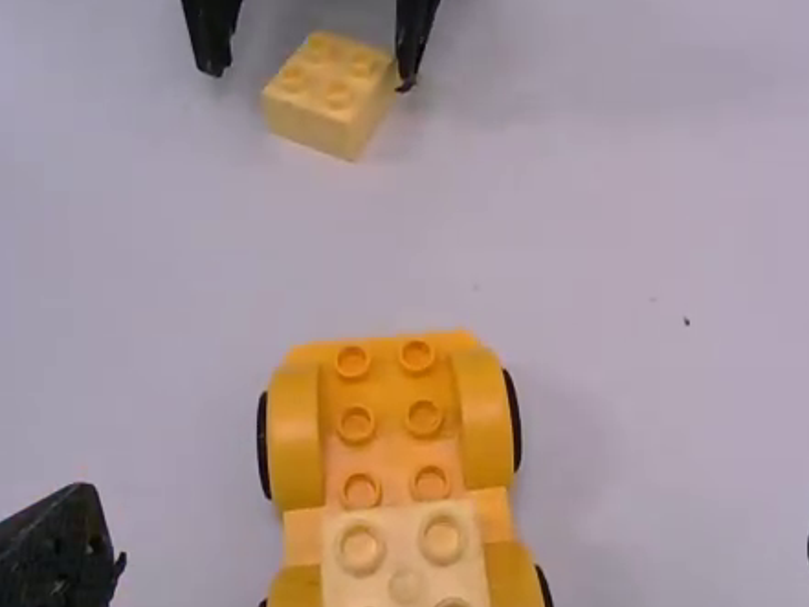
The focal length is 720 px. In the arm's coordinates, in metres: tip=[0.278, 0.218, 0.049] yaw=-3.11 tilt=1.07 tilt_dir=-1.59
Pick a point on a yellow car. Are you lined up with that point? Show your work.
Yellow car: at (391, 444)
Going straight down, the gripper lands at: (443, 592)
Gap right in the picture ≈ -0.011 m
Gap up in the picture ≈ 0.035 m
Picture right, in the arm's axes = (cos(yaw), sin(yaw)) = (cos(-3.11), sin(-3.11)) = (-1.000, -0.032)
Picture up, in the arm's axes = (-sin(yaw), cos(yaw)) = (0.032, -1.000)
Move = gap right · picture right + gap up · picture up = -0.011 · (-1.000, -0.032) + 0.035 · (0.032, -1.000) = (0.012, -0.035) m
Target = tip + move = (0.278, 0.218) + (0.012, -0.035) = (0.290, 0.183) m
Length of the move = √(0.012² + (-0.035)²) = 0.037 m
Lined up (within 0.02 m)? 0.037 ≥ 0.02, so no
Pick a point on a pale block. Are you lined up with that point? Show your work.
Pale block: at (402, 598)
Going straight down, the gripper lands at: (443, 592)
Gap right in the picture ≈ -0.007 m
Gap up in the picture ≈ -0.001 m
Picture right, in the arm's axes = (cos(yaw), sin(yaw)) = (cos(-3.11), sin(-3.11)) = (-1.000, -0.032)
Picture up, in the arm's axes = (-sin(yaw), cos(yaw)) = (0.032, -1.000)
Move = gap right · picture right + gap up · picture up = -0.007 · (-1.000, -0.032) + (-0.001) · (0.032, -1.000) = (0.007, 0.001) m
Target = tip + move = (0.278, 0.218) + (0.007, 0.001) = (0.285, 0.219) m
Length of the move = √(0.007² + 0.001²) = 0.007 m
Lined up (within 0.02 m)? 0.007 < 0.02, so yes
